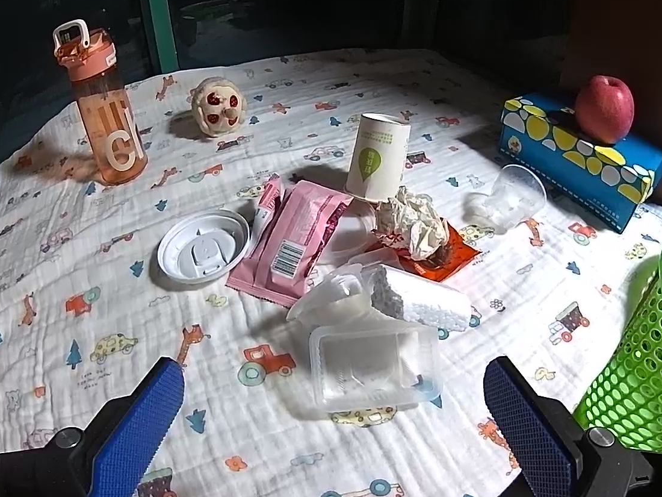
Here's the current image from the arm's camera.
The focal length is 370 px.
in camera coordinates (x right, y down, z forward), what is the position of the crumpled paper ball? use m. (0.071, -0.031, 0.309)
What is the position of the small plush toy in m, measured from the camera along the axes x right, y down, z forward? (-0.160, -0.212, 0.482)
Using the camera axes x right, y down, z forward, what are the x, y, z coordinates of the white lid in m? (-0.126, -0.006, 0.356)
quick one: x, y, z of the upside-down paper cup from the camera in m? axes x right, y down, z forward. (0.048, -0.100, 0.359)
